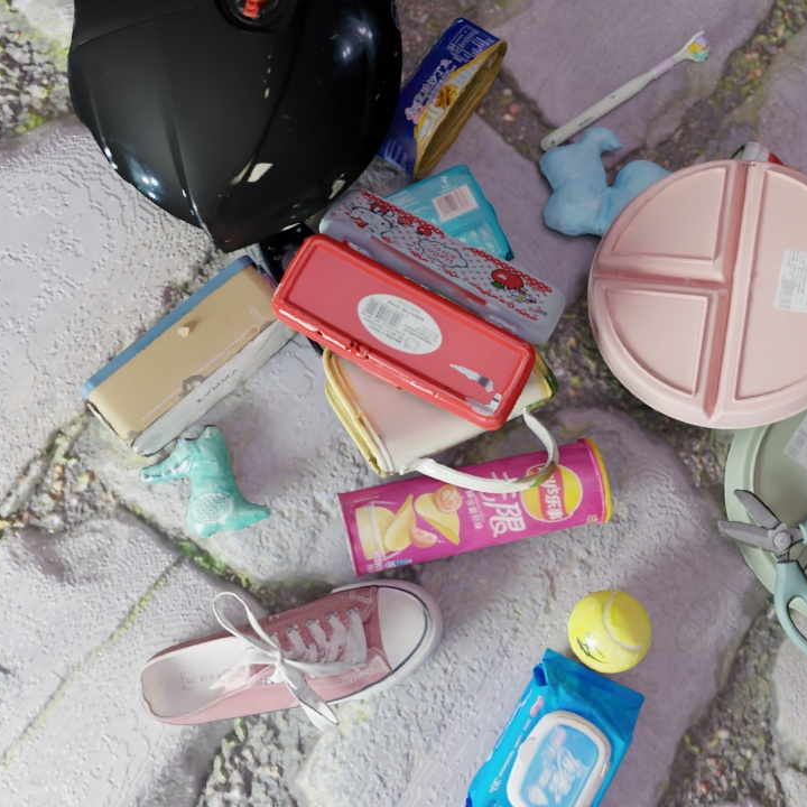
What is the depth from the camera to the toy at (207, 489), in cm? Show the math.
Edge pixels: (180, 438), (237, 530)
Actual span across the line of sight ≈ 8.7 cm
Span in pixels = √((237 - 180)² + (530 - 438)²) = 108 px
Focal length ≈ 1030 px
Distance = focal length × actual span / span in pixels = 1030 × 8.7 / 108 = 83.0 cm
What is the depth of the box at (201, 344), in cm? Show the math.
Edge pixels: (103, 424), (274, 285)
Actual span across the line of sight ≈ 17.5 cm
Span in pixels = √((274 - 103)² + (424 - 285)²) = 220 px
Distance = focal length × actual span / span in pixels = 1030 × 17.5 / 220 = 81.9 cm
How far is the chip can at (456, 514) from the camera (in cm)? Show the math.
Edge pixels: (346, 535), (608, 477)
Actual span across the line of sight ≈ 21.4 cm
Span in pixels = √((608 - 346)² + (535 - 477)²) = 268 px
Distance = focal length × actual span / span in pixels = 1030 × 21.4 / 268 = 82.2 cm
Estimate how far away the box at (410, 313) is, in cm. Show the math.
Edge pixels: (297, 250), (533, 372)
Actual span across the line of sight ≈ 20.5 cm
Span in pixels = √((533 - 297)² + (372 - 250)²) = 266 px
Distance = focal length × actual span / span in pixels = 1030 × 20.5 / 266 = 79.4 cm
